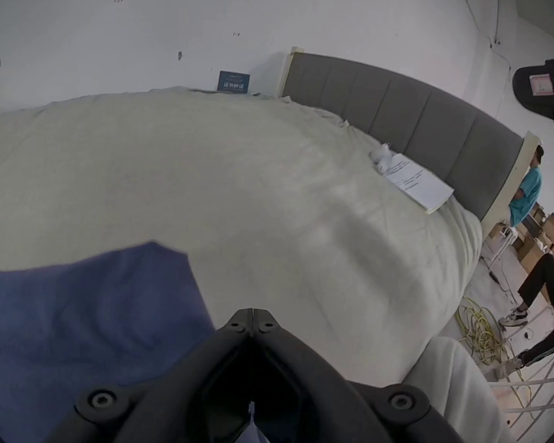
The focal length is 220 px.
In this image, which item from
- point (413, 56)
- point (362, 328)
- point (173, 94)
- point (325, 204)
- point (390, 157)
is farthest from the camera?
point (413, 56)

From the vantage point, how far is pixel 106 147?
0.284 metres

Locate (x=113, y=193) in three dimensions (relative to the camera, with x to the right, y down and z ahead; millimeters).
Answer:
(-201, -34, 218)

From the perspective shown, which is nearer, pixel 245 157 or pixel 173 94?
pixel 245 157

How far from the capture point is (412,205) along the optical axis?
458 mm

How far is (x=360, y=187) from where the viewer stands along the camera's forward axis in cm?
43.2

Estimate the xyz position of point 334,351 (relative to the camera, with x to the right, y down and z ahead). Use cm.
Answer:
(5.3, 11.4, 16.8)

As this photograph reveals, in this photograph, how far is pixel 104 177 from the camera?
232 mm

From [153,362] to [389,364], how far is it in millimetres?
209

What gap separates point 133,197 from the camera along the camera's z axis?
0.225 m

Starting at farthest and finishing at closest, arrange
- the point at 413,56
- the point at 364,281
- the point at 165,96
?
the point at 413,56 → the point at 165,96 → the point at 364,281

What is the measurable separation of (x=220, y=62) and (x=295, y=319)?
120.3cm

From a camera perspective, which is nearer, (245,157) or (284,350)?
(284,350)

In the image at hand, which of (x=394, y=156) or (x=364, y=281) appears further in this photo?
(x=394, y=156)

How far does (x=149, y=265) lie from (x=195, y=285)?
1.84 inches

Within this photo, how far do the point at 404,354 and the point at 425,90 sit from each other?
72.6 cm

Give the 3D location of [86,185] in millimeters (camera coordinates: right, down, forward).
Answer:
(-250, -47, 210)

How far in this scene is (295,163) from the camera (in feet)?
1.381

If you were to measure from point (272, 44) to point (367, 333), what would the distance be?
135.7 cm

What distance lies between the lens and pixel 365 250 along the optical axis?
0.284 m

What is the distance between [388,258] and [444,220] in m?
0.317

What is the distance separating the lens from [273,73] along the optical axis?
3.605 ft

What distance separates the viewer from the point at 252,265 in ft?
0.698
